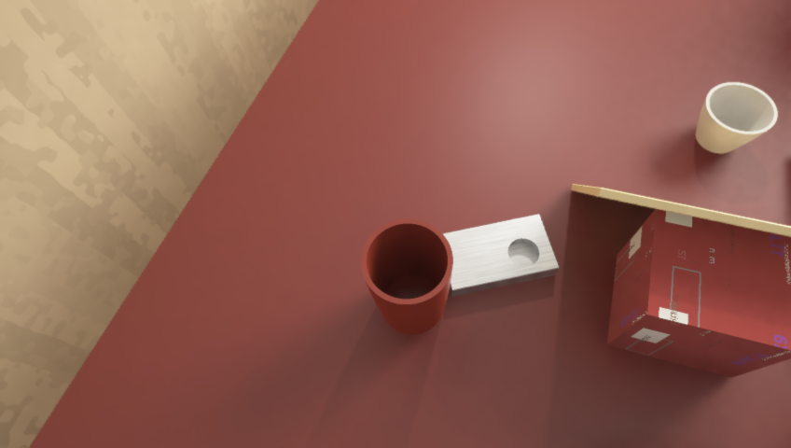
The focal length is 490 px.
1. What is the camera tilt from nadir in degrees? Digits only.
27
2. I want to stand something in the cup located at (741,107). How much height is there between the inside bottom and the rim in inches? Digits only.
1
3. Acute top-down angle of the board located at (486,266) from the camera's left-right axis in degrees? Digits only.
11
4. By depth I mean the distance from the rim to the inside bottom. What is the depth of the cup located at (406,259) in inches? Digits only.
3
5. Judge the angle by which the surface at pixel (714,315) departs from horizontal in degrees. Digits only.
0
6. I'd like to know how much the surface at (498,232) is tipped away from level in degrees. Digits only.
0
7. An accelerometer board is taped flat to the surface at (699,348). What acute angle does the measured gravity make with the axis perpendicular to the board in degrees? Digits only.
90
